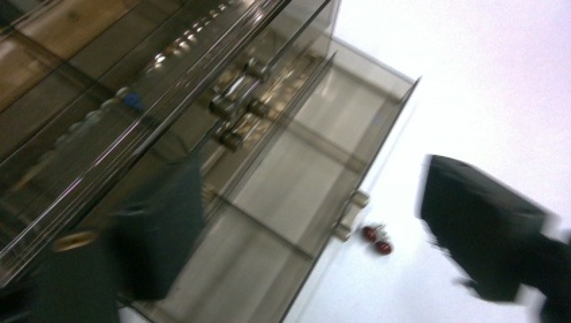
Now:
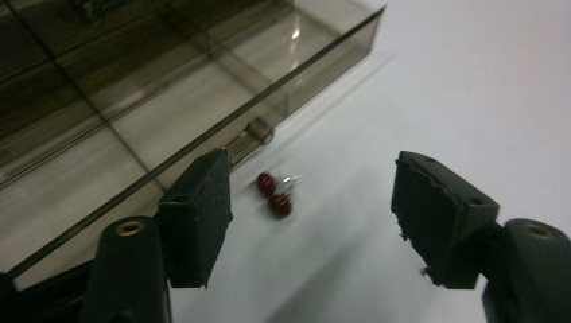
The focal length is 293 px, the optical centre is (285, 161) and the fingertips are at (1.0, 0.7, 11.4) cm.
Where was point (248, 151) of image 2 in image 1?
[354, 214]
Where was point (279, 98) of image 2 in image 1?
[366, 169]
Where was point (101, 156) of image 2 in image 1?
[237, 235]
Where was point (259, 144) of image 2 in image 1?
[361, 209]
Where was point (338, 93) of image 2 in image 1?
[393, 145]
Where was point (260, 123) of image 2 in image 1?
[361, 194]
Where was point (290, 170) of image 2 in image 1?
[377, 217]
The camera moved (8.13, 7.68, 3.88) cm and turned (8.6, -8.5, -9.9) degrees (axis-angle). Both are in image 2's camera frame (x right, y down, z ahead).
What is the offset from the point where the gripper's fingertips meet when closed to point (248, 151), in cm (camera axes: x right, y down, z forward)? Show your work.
Same point in image 1: (354, 214)
Lens distortion: small
With the camera's turn undone = (354, 214) rotated by (-8.6, 8.5, 9.9) degrees = (391, 281)
Shift in x = 391 - 248 = 143 px
Pixels from centre = 391 - 285 = 106 px
Depth = (focal length * move right - pixels from centre * move ahead) / shift = (293 * 8.13 - 106 * 3.88) / 143 = (2382.09 - 411.28) / 143 = 1970.81 / 143 = 13.8 cm
Right of the camera = (x - centre x) * depth / focal length = (248 - 285) * 13.8 / 293 = -1.7 cm
Down from the camera = (y - centre y) * depth / focal length = (151 - 161) * 13.8 / 293 = -0.5 cm
Offset = (right, down, depth) - fingertips = (-1.7, -0.5, 13.8) - (1.0, 0.7, 11.4) = (-2.7, -1.2, 2.4) cm
Is that point where the fingertips would close? no
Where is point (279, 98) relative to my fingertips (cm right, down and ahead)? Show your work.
Same point in image 1: (366, 169)
Lens distortion: small
With the camera's turn undone = (366, 169) rotated by (-8.6, 8.5, 9.9) degrees = (410, 234)
Shift in y = 234 - 98 = 136 px
Pixels from centre = 234 - 161 = 73 px
Depth = (focal length * move down - pixels from centre * move ahead) / shift = (293 * 7.68 - 73 * 3.88) / 136 = (2250.24 - 283.24) / 136 = 1967 / 136 = 14.5 cm
Right of the camera = (x - centre x) * depth / focal length = (279 - 285) * 14.5 / 293 = -0.3 cm
Down from the camera = (y - centre y) * depth / focal length = (98 - 161) * 14.5 / 293 = -3.1 cm
Offset = (right, down, depth) - fingertips = (-0.3, -3.1, 14.5) - (1.0, 0.7, 11.4) = (-1.3, -3.8, 3.1) cm
Is that point where the fingertips would close? no
